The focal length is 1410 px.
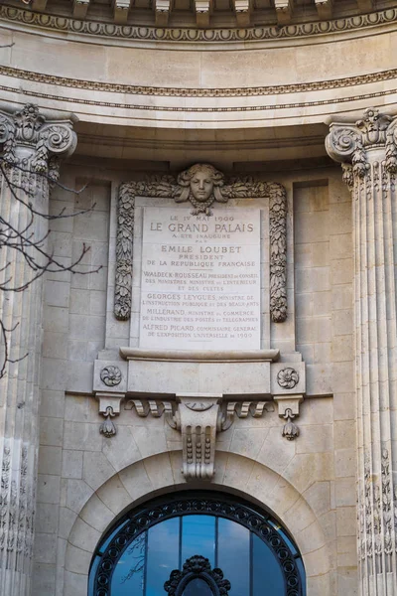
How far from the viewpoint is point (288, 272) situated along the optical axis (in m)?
23.7

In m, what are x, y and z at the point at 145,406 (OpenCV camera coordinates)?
(-0.86, 1.77, 23.02)

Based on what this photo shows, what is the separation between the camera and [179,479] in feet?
75.5

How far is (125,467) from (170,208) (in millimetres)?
4516

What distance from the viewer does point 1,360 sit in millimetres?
20938

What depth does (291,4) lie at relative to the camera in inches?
907

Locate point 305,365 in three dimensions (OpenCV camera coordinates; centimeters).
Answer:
(174, 109, 2309)

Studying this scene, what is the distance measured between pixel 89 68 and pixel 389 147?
16.8ft

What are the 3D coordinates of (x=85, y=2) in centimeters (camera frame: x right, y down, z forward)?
(-184, -481, 2305)

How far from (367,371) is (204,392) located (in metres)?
2.98

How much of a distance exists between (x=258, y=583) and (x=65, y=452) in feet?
12.3

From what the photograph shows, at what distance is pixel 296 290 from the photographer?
23.7m

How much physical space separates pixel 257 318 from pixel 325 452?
8.19ft

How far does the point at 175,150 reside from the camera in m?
23.7

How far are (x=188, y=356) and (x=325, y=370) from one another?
225 centimetres

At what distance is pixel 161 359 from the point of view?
23.1 meters

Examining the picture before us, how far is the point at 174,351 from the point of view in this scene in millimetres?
23156

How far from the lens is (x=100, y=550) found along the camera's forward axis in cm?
2297
